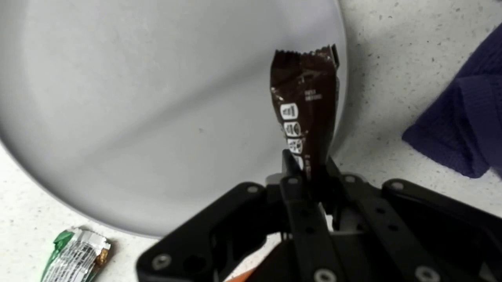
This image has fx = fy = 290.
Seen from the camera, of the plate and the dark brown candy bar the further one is the plate.
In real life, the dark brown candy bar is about six centimetres long.
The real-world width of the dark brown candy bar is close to three centimetres.
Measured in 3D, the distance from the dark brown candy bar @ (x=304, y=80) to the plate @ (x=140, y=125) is fifteen centimetres.
